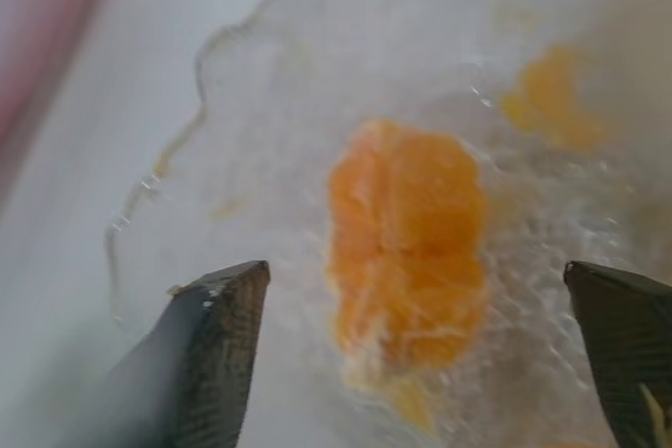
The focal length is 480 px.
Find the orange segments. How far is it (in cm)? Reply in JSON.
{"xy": [405, 251], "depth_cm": 11.0}
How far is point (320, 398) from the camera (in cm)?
12.9
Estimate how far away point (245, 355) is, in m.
0.084
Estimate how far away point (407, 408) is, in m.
0.119
